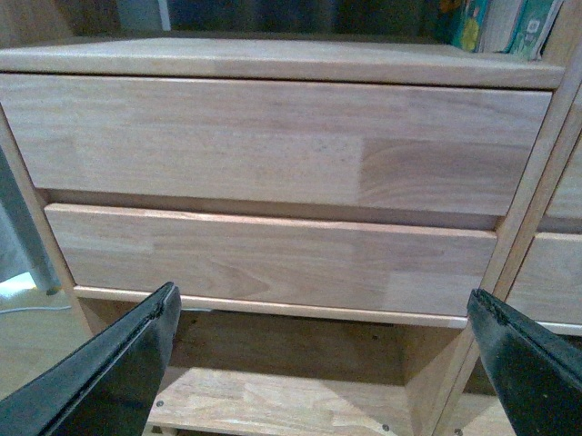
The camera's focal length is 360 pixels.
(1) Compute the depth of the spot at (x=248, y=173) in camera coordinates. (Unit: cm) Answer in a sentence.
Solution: The spot at (x=248, y=173) lies at roughly 39.3 cm from the camera.
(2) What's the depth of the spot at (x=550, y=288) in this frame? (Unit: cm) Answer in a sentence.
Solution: Measured from the camera, the spot at (x=550, y=288) is 44.1 cm away.
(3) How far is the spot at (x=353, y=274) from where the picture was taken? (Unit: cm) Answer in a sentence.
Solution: The scene depth at the spot at (x=353, y=274) is 45.5 cm.
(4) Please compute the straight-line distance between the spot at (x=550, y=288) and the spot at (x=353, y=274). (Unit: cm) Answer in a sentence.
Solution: A straight line from the spot at (x=550, y=288) to the spot at (x=353, y=274) would be 24.2 cm long.
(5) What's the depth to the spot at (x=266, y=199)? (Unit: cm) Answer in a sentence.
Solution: The distance between the lens and the spot at (x=266, y=199) is 40.9 cm.
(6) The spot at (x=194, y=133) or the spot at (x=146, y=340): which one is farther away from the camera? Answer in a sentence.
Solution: When the spot at (x=194, y=133) and the spot at (x=146, y=340) are compared by camera distance, the farther is the spot at (x=194, y=133).
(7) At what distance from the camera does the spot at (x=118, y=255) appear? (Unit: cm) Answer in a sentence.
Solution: The depth of the spot at (x=118, y=255) is 47.9 cm.
